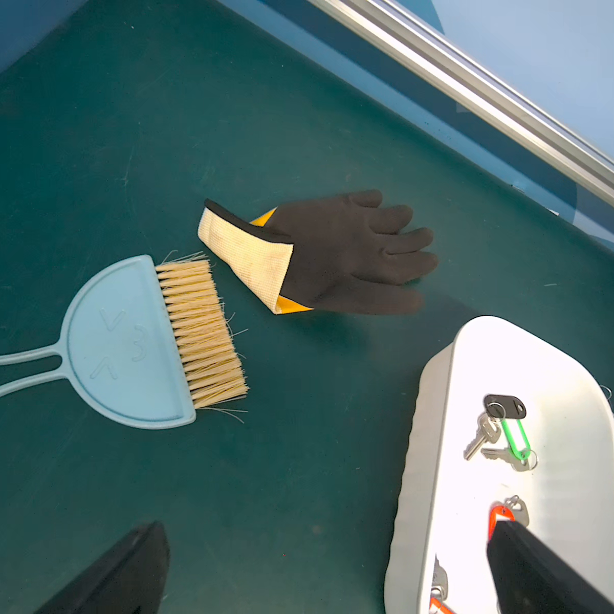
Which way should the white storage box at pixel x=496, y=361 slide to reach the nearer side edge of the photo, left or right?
Right.
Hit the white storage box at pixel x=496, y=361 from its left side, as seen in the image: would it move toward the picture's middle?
No.
